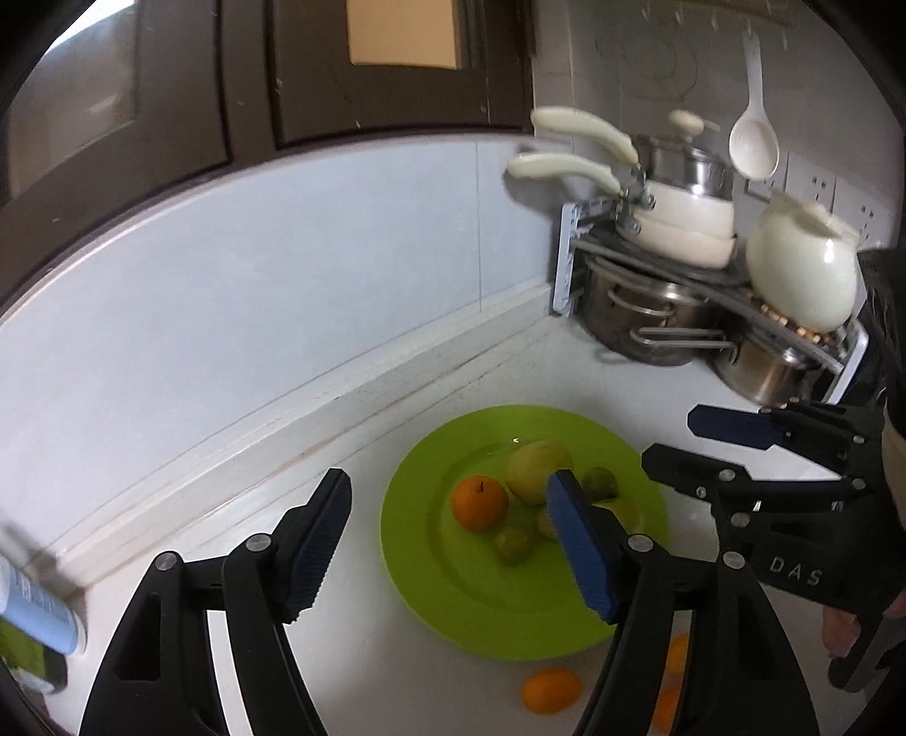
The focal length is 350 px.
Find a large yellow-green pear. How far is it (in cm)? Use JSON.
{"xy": [538, 470], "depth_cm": 22.9}
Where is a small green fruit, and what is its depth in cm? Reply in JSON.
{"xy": [601, 483], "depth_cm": 22.5}
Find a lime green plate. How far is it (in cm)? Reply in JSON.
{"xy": [453, 589], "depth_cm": 20.2}
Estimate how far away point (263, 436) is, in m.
0.27
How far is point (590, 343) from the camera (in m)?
0.43
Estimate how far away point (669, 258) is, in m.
0.32
